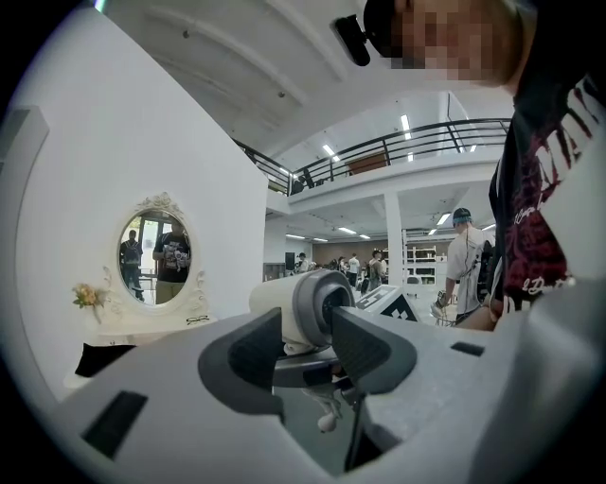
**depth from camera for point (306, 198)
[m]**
3.82

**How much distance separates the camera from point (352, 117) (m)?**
3.60

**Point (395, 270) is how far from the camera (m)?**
2.12

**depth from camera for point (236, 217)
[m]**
1.08

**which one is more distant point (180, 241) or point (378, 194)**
point (378, 194)

